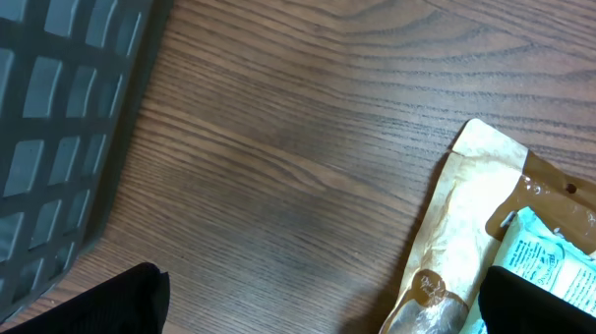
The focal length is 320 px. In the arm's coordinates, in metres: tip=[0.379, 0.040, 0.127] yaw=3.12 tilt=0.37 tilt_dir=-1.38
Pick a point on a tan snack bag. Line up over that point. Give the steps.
Tan snack bag: pixel (497, 180)
Going straight down, the gripper lands at: (330, 197)
Error right in the picture ≈ 0.108 m
Error up in the picture ≈ 0.018 m
Picture right, in the arm's axes = (cos(yaw), sin(yaw)) = (cos(3.12), sin(3.12)) = (-1.000, 0.022)
Picture up, in the arm's axes = (-sin(yaw), cos(yaw)) = (-0.022, -1.000)
Move = error right * picture right + error up * picture up = 0.108 * (-1.000, 0.022) + 0.018 * (-0.022, -1.000) = (-0.108, -0.016) m
Target = tip + move = (0.379, 0.040) + (-0.108, -0.016) = (0.271, 0.024) m
Length of the move = sqrt((-0.108)^2 + (-0.016)^2) = 0.109 m
Lined up before the move (within 0.02 m)? 0.109 >= 0.02, so no
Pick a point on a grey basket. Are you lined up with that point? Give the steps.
Grey basket: pixel (75, 34)
Going straight down, the gripper lands at: (330, 197)
Error right in the picture ≈ -0.113 m
Error up in the picture ≈ 0.089 m
Picture right, in the arm's axes = (cos(yaw), sin(yaw)) = (cos(3.12), sin(3.12)) = (-1.000, 0.022)
Picture up, in the arm's axes = (-sin(yaw), cos(yaw)) = (-0.022, -1.000)
Move = error right * picture right + error up * picture up = -0.113 * (-1.000, 0.022) + 0.089 * (-0.022, -1.000) = (0.111, -0.091) m
Target = tip + move = (0.379, 0.040) + (0.111, -0.091) = (0.490, -0.051) m
Length of the move = sqrt(0.111^2 + (-0.091)^2) = 0.144 m
Lined up (within 0.02 m)? 0.144 >= 0.02, so no
